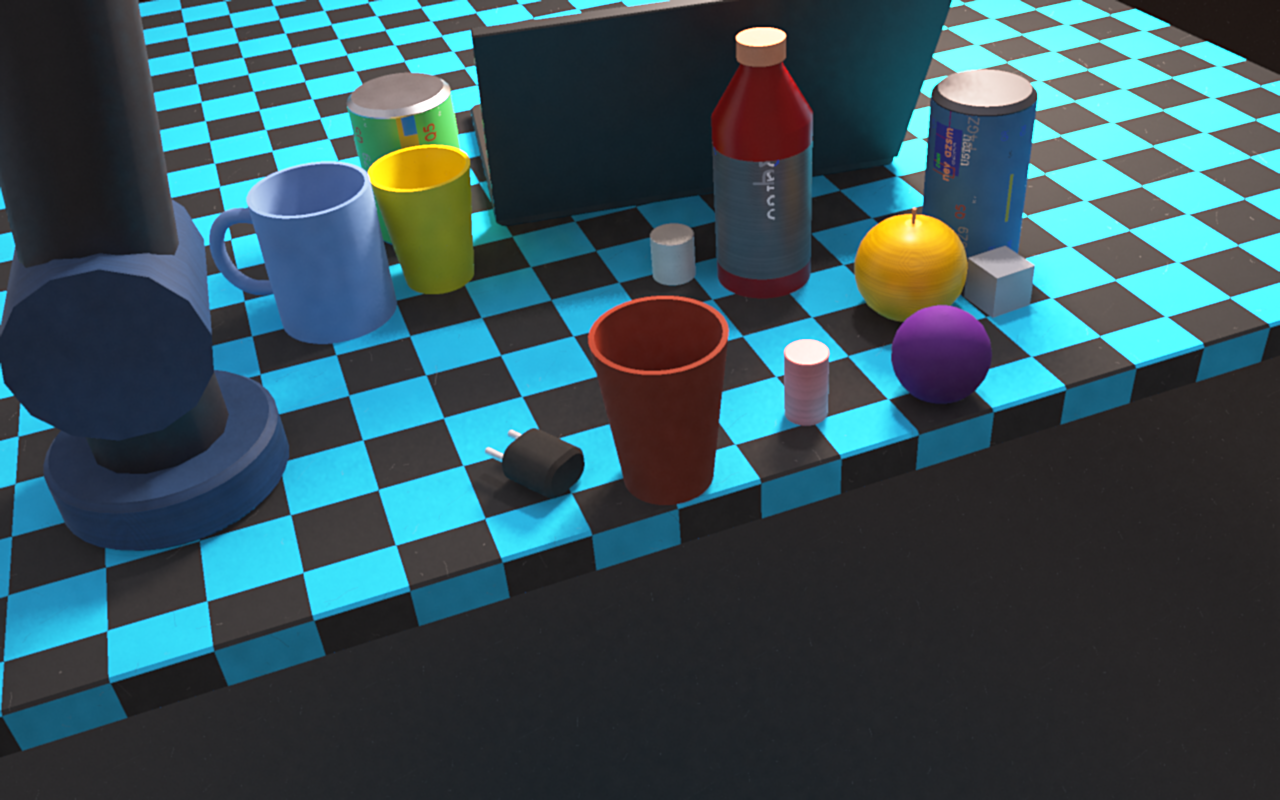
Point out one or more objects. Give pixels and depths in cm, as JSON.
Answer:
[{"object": "ball", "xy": [941, 354], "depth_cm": 68.6}, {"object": "plug", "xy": [541, 462], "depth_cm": 66.8}]

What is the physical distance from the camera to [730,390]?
748mm

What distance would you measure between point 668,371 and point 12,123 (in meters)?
0.32

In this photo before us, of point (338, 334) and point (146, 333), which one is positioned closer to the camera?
point (146, 333)

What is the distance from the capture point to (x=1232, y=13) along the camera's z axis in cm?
338.0

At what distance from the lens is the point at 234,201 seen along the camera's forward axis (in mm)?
1002

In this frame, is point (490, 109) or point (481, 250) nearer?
point (490, 109)

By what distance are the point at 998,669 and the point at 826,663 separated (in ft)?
0.74

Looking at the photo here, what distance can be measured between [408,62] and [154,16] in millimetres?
374

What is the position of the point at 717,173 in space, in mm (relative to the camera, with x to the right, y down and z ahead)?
(50, -146, 795)

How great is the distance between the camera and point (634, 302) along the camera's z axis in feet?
2.16

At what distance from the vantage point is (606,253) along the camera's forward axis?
89.2cm

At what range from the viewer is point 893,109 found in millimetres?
909

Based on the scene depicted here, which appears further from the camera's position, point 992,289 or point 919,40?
point 919,40

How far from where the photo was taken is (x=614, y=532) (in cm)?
66.2

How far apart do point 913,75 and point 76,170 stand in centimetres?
56.5

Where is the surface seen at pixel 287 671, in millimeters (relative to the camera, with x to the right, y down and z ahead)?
(-489, 377, 1710)

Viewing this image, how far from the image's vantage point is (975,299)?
80.2 centimetres
